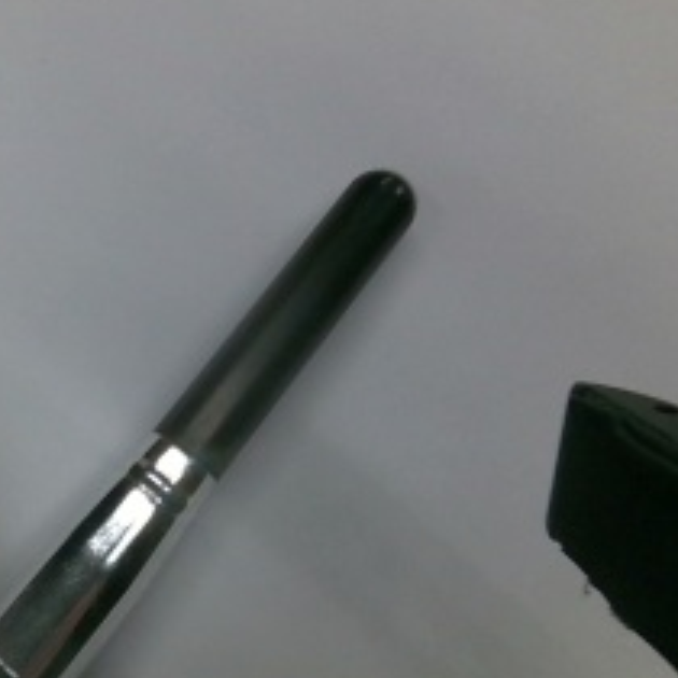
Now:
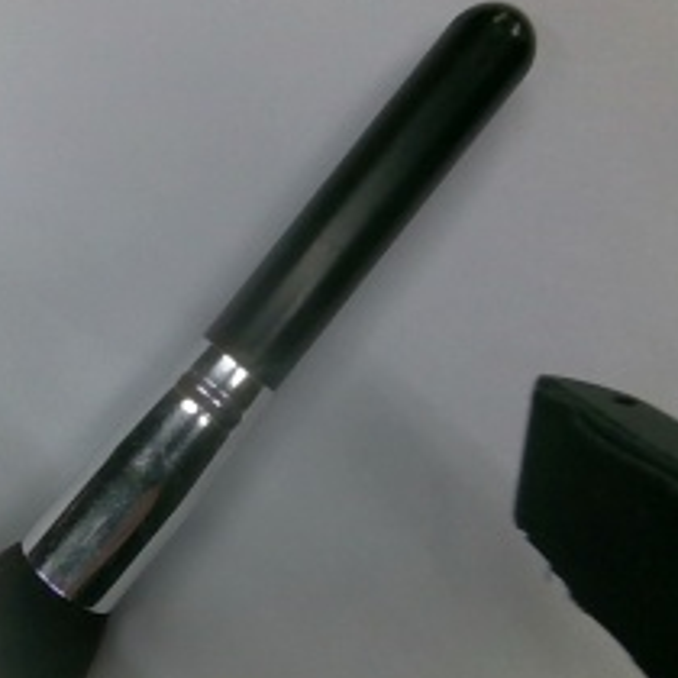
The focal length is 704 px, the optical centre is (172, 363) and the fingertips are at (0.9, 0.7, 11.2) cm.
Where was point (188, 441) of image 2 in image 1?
[138, 524]
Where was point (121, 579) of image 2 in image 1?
[71, 667]
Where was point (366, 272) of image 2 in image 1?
[293, 379]
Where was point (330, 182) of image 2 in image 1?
[258, 304]
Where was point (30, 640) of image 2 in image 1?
out of view
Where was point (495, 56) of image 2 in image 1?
[384, 209]
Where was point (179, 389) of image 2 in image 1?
[130, 476]
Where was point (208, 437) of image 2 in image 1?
[156, 523]
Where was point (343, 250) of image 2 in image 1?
[272, 357]
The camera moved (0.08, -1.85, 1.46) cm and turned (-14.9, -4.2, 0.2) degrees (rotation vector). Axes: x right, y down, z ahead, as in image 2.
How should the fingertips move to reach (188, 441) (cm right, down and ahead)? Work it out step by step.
Same point in image 1: (138, 524)
Lens distortion: small
Without the rotation = (138, 524) rotated by (14.9, 4.2, -0.2) degrees = (190, 338)
Shift in y = 338 − 441 = -103 px
Pixels from centre = 338 − 363 = -25 px
Depth = (focal length × move down − pixels from centre × move ahead) ÷ shift = (704 × (-1.85) − (-25) × 1.46) ÷ (-103) = (-1302.4 − (-36.5)) ÷ (-103) = -1265.9 ÷ (-103) = 12.3 cm
Right of the camera = (x − centre x) × depth ÷ focal length = (188 − 172) × 12.3 ÷ 704 = 0.3 cm
Down from the camera = (y − centre y) × depth ÷ focal length = (441 − 363) × 12.3 ÷ 704 = 1.4 cm
From the fingertips = (right, down, depth) − fingertips = (0.3, 1.4, 12.3) − (0.9, 0.7, 11.2) = (-0.6, 0.7, 1.1) cm
Between the fingers? maybe
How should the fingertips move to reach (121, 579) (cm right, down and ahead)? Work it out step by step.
Same point in image 1: (71, 667)
Lens distortion: small
Without the rotation = (71, 667) rotated by (14.9, 4.2, -0.2) degrees = (129, 466)
Shift in y = 466 − 579 = -113 px
Pixels from centre = 466 − 363 = 103 px
Depth = (focal length × move down − pixels from centre × move ahead) ÷ shift = (704 × (-1.85) − 103 × 1.46) ÷ (-113) = (-1302.4 − 150.38) ÷ (-113) = -1452.78 ÷ (-113) = 12.9 cm
Right of the camera = (x − centre x) × depth ÷ focal length = (121 − 172) × 12.9 ÷ 704 = -0.9 cm
Down from the camera = (y − centre y) × depth ÷ focal length = (579 − 363) × 12.9 ÷ 704 = 4.0 cm
From the fingertips = (right, down, depth) − fingertips = (-0.9, 4.0, 12.9) − (0.9, 0.7, 11.2) = (-1.8, 3.3, 1.7) cm
Between the fingers? no
